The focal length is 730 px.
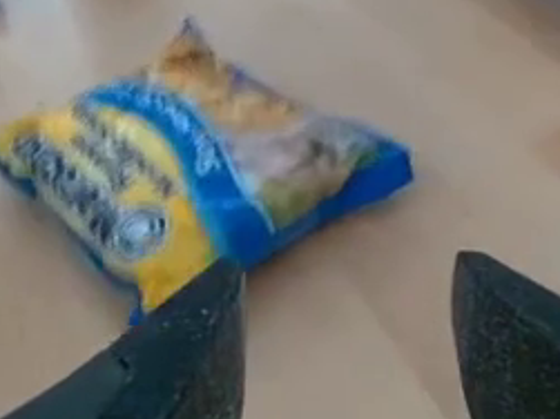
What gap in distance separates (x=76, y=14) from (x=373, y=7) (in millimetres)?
173

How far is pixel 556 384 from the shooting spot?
0.08m

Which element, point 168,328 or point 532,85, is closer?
point 168,328

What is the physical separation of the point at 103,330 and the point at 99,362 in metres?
0.18

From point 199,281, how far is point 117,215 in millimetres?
157

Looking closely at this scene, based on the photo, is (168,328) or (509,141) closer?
(168,328)

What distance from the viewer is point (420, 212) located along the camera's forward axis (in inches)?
10.38

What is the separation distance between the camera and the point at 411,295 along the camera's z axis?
0.775 ft

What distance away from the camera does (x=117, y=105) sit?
285 millimetres

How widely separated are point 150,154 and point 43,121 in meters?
0.06

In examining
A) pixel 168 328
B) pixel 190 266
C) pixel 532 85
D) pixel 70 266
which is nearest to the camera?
pixel 168 328

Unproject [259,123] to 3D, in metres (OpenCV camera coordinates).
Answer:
(-0.007, -0.032, 0.272)

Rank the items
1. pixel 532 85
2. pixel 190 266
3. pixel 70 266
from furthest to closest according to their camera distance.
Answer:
pixel 532 85 → pixel 70 266 → pixel 190 266

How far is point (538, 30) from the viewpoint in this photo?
0.34 meters

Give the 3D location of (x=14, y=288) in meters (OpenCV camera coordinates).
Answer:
(-0.096, 0.029, 0.266)

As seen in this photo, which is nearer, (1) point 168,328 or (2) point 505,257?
(1) point 168,328

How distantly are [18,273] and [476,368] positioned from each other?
21.2cm

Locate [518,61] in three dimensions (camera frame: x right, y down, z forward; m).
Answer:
(0.107, -0.067, 0.324)

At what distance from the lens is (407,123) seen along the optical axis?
303mm

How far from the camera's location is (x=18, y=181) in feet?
0.94

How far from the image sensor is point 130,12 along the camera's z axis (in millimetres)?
413

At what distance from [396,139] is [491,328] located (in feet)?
0.69

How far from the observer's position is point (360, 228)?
0.26 m
